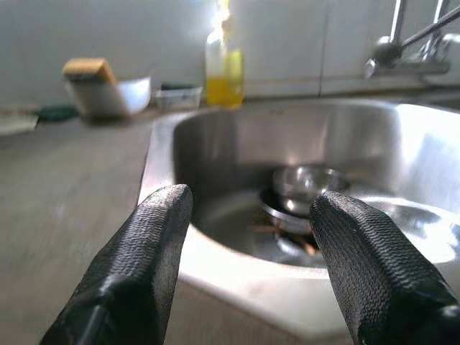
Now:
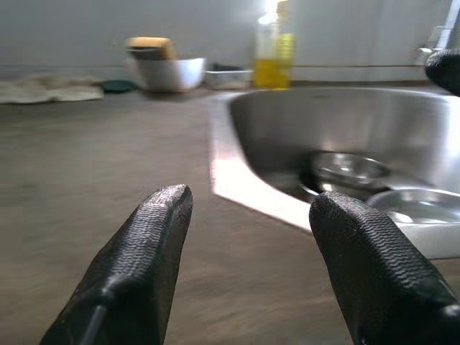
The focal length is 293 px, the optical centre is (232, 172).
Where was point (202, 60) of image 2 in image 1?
[147, 82]
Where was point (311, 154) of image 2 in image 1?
[272, 170]
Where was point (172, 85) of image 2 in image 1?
[114, 110]
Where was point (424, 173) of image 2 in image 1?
[383, 183]
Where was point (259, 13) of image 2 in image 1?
[207, 29]
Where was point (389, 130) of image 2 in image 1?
[347, 141]
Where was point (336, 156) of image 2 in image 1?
[297, 171]
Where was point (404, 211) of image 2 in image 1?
hidden
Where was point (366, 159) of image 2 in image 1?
[327, 172]
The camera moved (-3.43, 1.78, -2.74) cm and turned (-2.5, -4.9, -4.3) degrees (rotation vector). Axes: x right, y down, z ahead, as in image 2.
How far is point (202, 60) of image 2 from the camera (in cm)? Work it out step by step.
Same point in image 1: (147, 82)
Lens distortion: small
Corrected for the turn = (147, 82) rotated by (2.5, 4.9, 4.3) degrees = (180, 65)
Parallax in x = 180 - 202 = -22 px
Pixels from centre = 180 - 232 = -52 px
Depth = (focal length · move right - pixels from centre · move ahead) / parallax = (293 · (-3.43) - (-52) · (-2.74)) / (-22) = (-1004.99 - 142.48) / (-22) = -1147.47 / (-22) = 52.2 cm
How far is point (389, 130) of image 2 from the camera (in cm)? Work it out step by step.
Same point in image 1: (347, 141)
Lens distortion: small
Corrected for the turn = (347, 141) rotated by (2.5, 4.9, 4.3) degrees = (380, 137)
Parallax in x = 380 - 389 = -9 px, too small to triangulate
Estimated depth ≈ 59.3 cm
